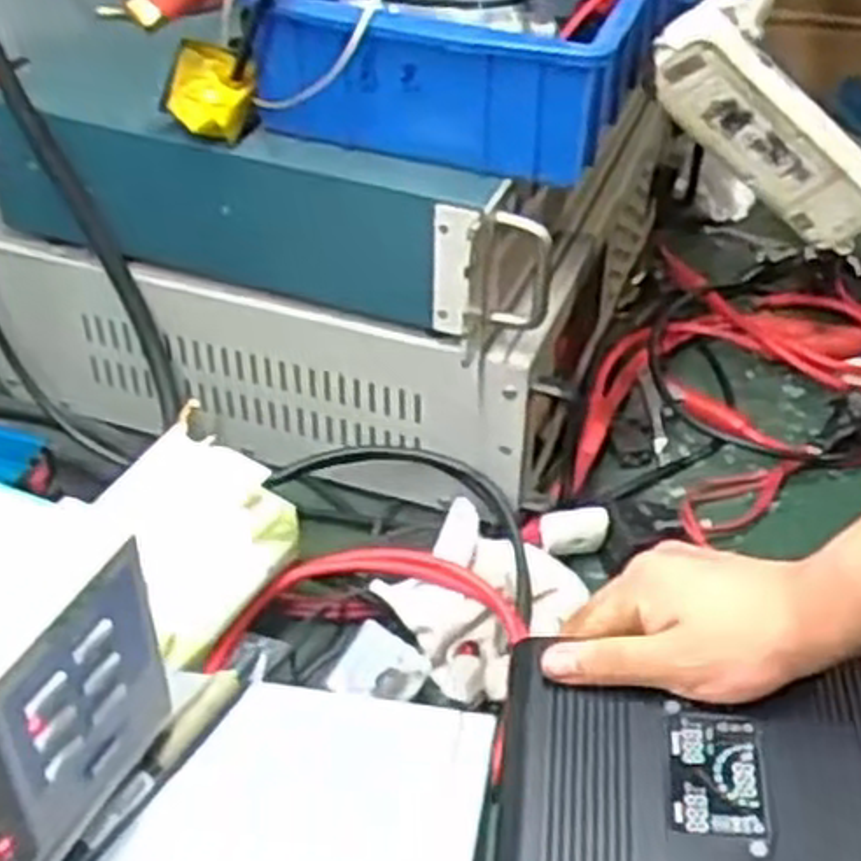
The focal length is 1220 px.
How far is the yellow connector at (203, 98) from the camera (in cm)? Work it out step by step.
Edges: (226, 47), (199, 138)
Actual size: about 5.2 cm
Size in pixels = sqrt((226 - 199)^2 + (138 - 47)^2) = 95 px
Depth = focal length * actual size / size in pixels = 1220 * 5.2 / 95 = 66.8 cm
